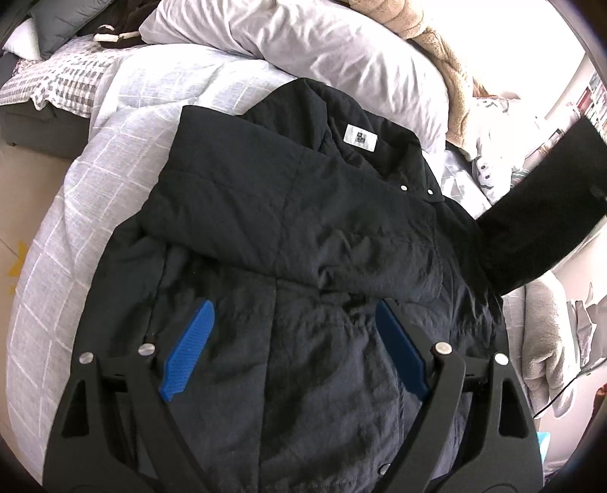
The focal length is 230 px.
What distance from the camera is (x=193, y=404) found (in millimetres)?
136

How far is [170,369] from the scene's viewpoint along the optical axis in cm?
6.2

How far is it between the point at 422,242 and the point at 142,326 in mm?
313

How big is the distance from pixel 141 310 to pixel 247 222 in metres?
0.12

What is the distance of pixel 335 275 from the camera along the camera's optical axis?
22.1 centimetres

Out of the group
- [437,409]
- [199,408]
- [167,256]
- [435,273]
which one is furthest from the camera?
[435,273]

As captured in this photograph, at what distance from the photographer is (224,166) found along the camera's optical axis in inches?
8.64

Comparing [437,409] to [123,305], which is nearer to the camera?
[437,409]

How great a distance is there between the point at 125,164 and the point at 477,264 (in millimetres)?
553

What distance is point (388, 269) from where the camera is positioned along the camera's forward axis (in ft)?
0.77

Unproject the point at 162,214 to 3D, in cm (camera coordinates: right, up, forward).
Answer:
(-11.7, 2.5, 18.0)

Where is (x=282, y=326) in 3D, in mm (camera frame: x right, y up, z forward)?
(-11, -73, 193)

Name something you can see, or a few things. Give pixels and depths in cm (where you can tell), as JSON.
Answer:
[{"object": "black jacket", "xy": [303, 227], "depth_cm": 22.8}, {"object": "bed", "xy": [95, 182]}]

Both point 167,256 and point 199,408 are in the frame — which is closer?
point 199,408

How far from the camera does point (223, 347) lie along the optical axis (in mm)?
170

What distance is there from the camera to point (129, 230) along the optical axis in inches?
6.64

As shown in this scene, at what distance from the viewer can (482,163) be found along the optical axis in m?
0.46

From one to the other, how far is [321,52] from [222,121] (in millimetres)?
280
